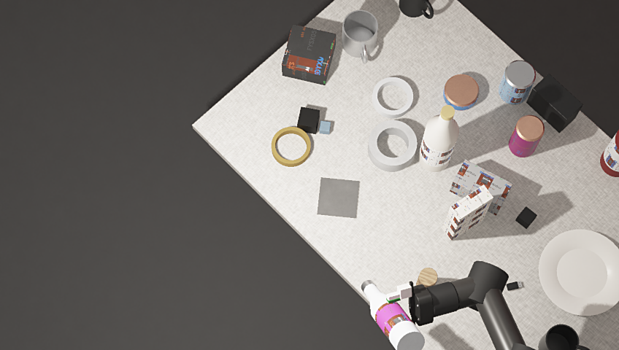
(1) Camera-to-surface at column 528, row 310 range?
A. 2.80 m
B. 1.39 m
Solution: A
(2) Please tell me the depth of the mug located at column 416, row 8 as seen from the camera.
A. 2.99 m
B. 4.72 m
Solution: A
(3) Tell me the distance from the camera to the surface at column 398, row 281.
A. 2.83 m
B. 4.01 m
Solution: A
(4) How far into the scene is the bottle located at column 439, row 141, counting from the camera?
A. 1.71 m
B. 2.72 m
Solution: B
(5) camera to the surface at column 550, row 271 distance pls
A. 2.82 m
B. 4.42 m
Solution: A
